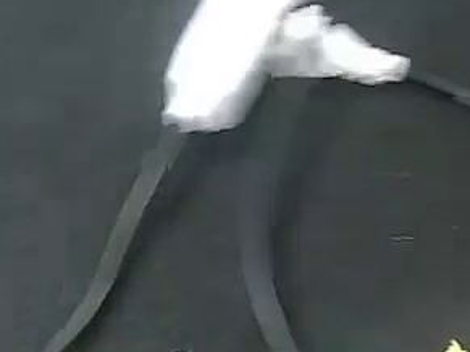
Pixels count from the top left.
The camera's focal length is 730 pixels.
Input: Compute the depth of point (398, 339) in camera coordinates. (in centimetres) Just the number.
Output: 21
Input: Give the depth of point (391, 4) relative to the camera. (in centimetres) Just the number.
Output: 28
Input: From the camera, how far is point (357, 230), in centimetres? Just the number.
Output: 23
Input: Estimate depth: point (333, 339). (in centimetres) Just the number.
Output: 21
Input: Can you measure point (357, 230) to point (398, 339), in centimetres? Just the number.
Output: 4
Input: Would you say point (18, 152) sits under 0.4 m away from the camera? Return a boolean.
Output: True
